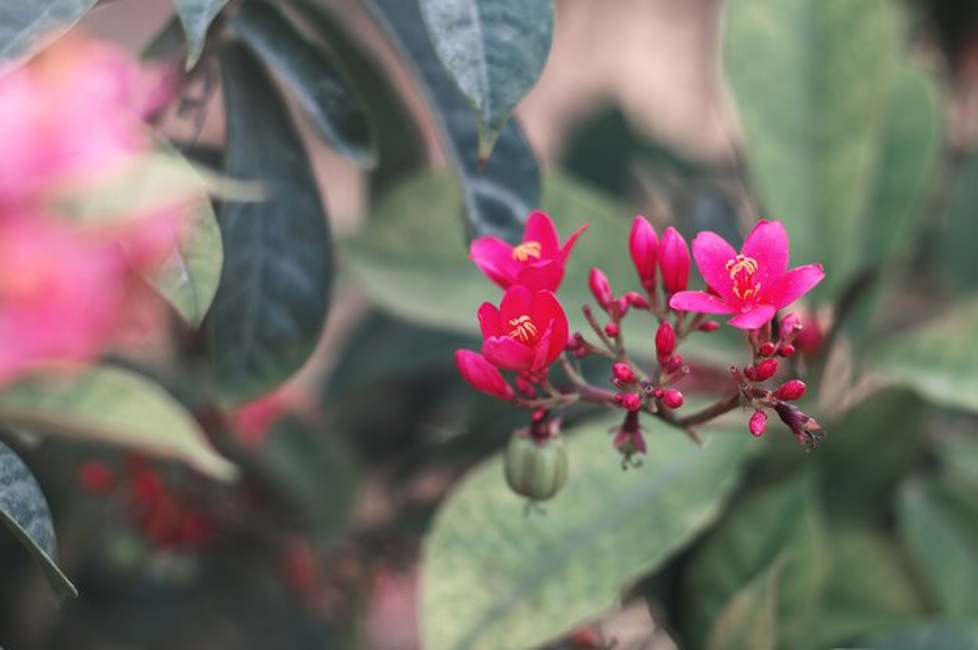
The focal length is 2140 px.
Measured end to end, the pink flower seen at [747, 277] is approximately 2.6 cm.
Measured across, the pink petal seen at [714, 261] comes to 0.7 cm.
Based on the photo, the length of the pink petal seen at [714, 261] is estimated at 1.3 cm.
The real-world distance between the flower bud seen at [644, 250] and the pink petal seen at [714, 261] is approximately 1.8 cm.
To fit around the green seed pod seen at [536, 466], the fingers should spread 1.1 cm.
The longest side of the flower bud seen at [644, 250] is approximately 1.4 cm.
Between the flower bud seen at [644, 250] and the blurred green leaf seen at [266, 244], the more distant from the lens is the blurred green leaf.
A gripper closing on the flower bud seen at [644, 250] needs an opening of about 0.5 cm.
